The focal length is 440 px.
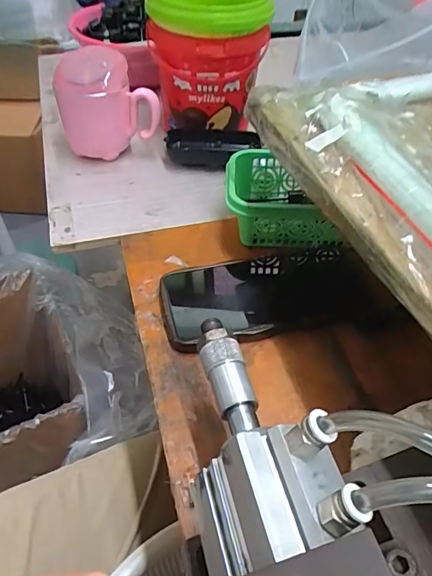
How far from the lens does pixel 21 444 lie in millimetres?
559

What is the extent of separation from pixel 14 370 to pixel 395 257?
31.17 inches

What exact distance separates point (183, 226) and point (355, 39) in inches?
13.25

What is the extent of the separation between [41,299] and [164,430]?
1.601ft

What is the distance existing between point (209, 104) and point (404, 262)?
36.0cm

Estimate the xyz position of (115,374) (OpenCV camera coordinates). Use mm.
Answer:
(-126, 108, 554)

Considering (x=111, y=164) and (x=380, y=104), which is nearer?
(x=380, y=104)

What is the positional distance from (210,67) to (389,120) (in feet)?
0.81

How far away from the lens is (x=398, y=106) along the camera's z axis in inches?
12.07

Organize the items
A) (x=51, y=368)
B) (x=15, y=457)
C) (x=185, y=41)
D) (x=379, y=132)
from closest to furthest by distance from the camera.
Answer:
(x=379, y=132), (x=185, y=41), (x=15, y=457), (x=51, y=368)

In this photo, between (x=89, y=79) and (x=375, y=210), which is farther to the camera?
(x=89, y=79)

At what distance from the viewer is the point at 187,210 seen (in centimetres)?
46.1

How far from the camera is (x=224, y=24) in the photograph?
0.43 meters

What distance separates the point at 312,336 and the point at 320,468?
0.514ft

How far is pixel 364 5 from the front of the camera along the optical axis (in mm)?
506

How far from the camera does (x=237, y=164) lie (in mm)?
423

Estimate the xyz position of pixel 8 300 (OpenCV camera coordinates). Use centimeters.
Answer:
(-34.6, 2.1, 73.9)

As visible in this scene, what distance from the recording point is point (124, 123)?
20.69 inches

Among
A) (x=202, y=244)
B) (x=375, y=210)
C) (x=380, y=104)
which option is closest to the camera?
(x=375, y=210)

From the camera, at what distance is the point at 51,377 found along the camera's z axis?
87.9cm

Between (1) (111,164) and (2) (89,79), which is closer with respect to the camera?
(2) (89,79)

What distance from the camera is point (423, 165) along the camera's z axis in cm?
25.4

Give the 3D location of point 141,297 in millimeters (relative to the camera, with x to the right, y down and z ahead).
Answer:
(-63, 8, 373)
